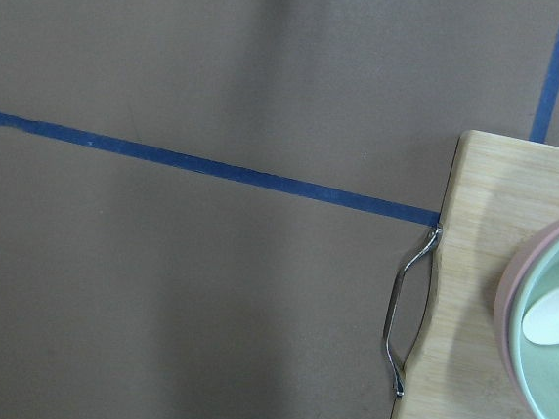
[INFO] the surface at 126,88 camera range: 30cm
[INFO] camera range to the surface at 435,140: 29cm
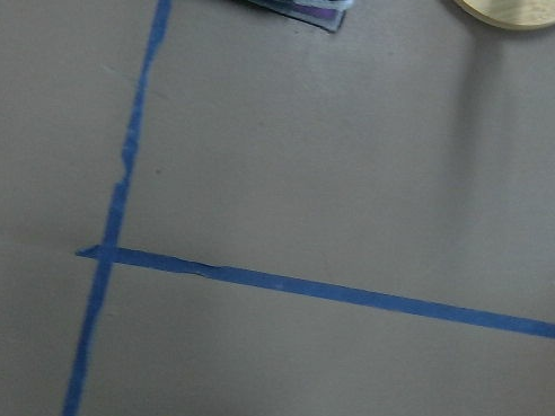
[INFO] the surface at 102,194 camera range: 34cm
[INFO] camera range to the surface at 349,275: 34cm
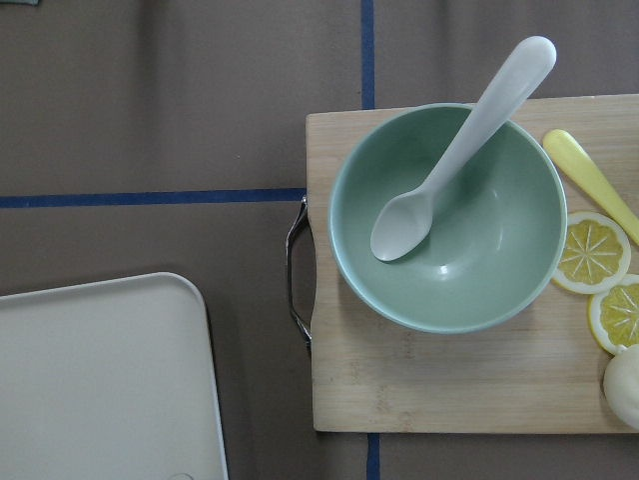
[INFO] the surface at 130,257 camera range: 38cm
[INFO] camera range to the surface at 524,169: 28cm
